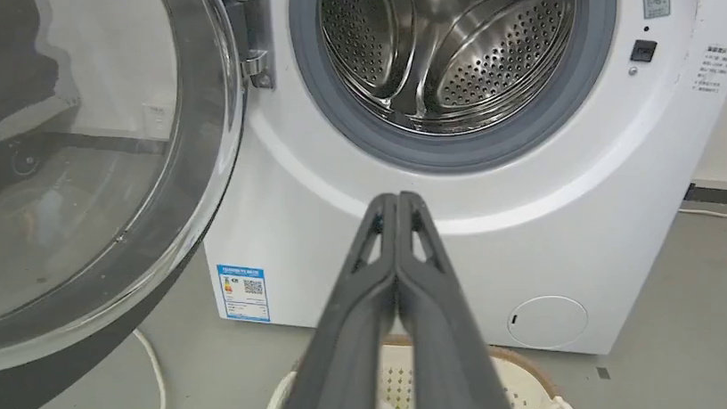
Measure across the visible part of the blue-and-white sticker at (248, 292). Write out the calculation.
Actual size ≈ 6.8 cm
Endpoints: (222, 296), (266, 290)
Size in the image = √((266 − 222)² + (296 − 290)²) = 44 px
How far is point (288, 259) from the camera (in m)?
0.59
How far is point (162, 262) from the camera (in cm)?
30.8
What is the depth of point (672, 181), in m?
0.49
